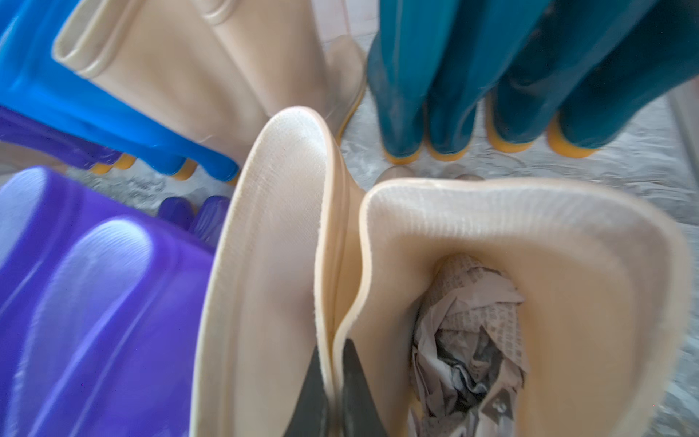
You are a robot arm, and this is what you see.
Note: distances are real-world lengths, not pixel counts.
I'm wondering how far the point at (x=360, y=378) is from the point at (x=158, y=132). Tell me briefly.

My estimate is 13.6in.

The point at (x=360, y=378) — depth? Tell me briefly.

Its depth is about 2.7in.

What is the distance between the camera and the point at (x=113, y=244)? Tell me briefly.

Somewhere near 4.6in.

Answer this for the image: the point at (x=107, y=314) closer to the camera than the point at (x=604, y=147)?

Yes

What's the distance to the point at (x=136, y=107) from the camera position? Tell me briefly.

It's roughly 8.8in from the lens.

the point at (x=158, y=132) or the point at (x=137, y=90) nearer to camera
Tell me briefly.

That's the point at (x=137, y=90).

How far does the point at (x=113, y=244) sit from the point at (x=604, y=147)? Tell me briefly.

Around 19.6in, point to point.

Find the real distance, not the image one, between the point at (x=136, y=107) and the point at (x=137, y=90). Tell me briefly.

About 0.7in, straight-line.

